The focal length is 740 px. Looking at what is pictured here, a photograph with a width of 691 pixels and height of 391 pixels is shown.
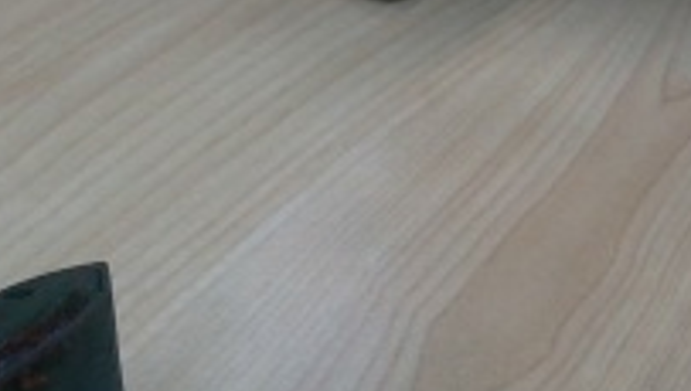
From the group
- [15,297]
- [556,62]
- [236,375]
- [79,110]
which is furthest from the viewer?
[556,62]

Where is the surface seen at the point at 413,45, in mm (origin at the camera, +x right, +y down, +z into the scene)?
(20, -43, 219)

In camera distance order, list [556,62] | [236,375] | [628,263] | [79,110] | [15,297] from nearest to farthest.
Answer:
[15,297] → [236,375] → [628,263] → [79,110] → [556,62]

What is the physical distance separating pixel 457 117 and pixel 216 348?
0.09 metres

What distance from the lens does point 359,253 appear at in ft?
0.52

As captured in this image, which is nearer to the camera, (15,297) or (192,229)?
(15,297)

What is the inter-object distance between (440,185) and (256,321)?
0.06 metres

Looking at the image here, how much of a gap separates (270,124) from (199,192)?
0.096ft

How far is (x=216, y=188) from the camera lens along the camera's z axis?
0.569ft

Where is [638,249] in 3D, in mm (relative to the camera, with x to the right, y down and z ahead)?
(66, 12, 163)

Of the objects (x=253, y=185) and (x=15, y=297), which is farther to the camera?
(x=253, y=185)

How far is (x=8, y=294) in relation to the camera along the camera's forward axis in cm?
8.0

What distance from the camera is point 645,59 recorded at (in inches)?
8.64

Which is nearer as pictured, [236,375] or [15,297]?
[15,297]

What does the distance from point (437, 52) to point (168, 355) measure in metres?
0.12

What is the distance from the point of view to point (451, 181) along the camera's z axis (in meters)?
0.18

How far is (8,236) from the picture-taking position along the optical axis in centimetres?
16.1

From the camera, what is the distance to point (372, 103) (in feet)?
0.65

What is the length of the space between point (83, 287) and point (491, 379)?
8.3 centimetres

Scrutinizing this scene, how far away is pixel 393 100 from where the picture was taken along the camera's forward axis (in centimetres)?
20.0

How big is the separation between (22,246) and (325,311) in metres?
0.07

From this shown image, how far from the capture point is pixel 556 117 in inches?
7.78

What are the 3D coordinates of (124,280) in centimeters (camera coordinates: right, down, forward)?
(-4.5, 1.8, 15.3)
